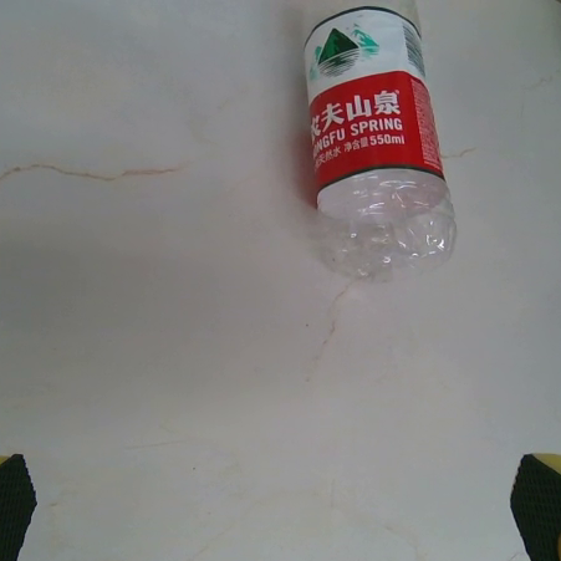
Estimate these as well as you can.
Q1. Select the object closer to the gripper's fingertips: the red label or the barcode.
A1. The red label.

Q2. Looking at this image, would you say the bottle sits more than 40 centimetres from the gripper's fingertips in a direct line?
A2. No.

